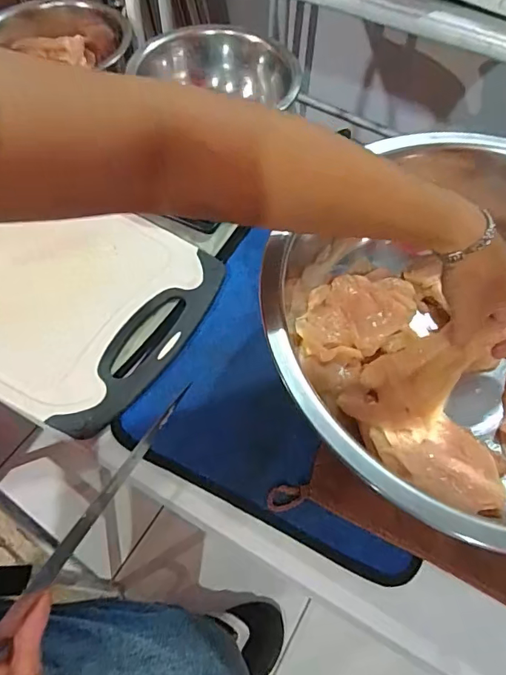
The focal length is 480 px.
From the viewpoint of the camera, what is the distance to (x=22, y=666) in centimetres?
27.7

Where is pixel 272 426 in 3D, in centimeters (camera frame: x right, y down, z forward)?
(2.2, 7.4, 42.3)

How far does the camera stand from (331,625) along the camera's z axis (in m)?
0.779

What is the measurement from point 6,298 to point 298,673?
692mm

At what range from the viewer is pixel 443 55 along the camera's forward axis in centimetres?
97.8

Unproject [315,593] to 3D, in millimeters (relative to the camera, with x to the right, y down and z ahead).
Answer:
(52, 194, 375)

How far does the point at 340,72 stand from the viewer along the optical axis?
1.118 m

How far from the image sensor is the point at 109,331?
0.477 metres

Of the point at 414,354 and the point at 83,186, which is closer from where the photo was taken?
the point at 83,186

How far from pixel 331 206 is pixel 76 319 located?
0.297 m

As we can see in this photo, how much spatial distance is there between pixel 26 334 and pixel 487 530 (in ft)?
1.393

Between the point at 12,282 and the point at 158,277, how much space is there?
147 millimetres

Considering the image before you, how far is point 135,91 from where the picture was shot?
9.53 inches

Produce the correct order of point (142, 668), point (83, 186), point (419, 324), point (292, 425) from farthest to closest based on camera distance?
point (419, 324) > point (292, 425) > point (142, 668) > point (83, 186)

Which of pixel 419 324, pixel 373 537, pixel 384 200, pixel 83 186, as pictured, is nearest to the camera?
pixel 83 186

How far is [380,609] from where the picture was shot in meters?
0.361

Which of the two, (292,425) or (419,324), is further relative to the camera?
(419,324)

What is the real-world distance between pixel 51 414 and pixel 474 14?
0.627 meters

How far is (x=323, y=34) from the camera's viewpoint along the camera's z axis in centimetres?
104.8

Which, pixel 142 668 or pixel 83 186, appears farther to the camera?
pixel 142 668

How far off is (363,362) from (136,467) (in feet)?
0.727

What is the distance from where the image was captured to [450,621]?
1.151 feet

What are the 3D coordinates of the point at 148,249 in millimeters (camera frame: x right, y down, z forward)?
(-108, -101, 529)
